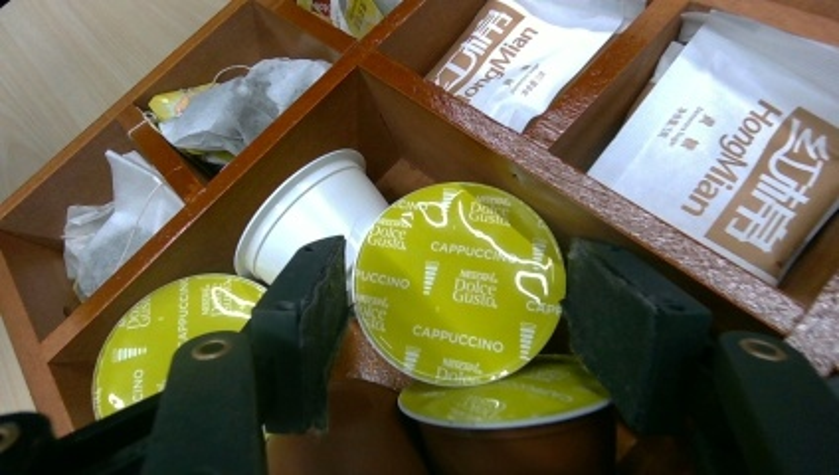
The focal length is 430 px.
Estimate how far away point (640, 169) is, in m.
0.103
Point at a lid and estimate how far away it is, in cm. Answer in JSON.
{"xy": [458, 280], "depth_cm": 10.7}
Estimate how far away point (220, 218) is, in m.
0.125
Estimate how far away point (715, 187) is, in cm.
9.8
